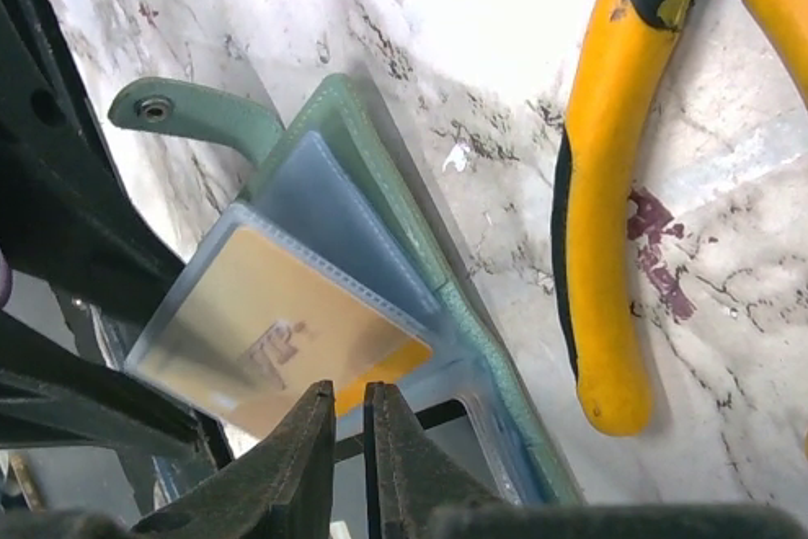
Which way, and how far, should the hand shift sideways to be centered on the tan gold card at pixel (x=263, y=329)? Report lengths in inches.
0.8 inches left
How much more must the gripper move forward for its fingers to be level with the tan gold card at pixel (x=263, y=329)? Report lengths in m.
0.013 meters
